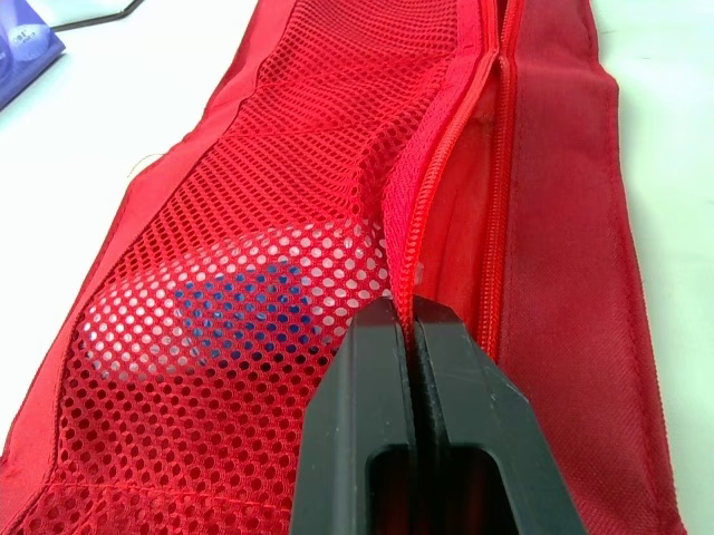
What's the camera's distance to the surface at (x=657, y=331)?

10.6 centimeters

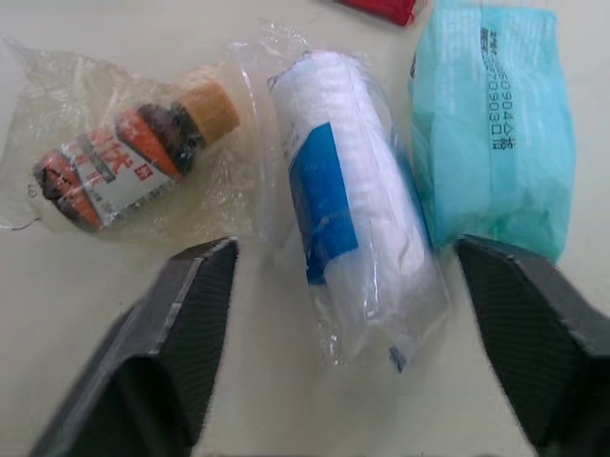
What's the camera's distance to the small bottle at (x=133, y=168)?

11.8 centimeters

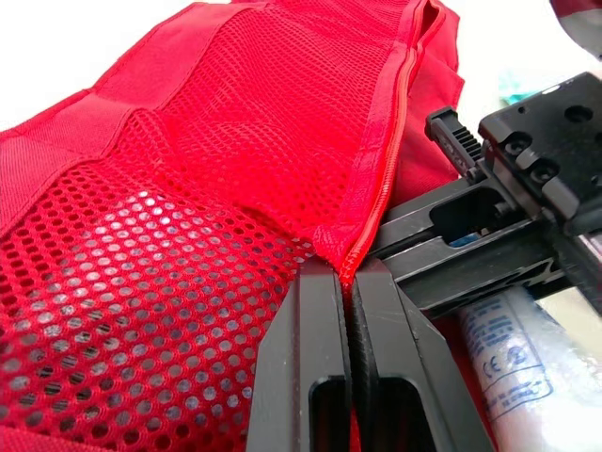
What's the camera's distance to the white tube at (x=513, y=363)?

10.0 centimeters

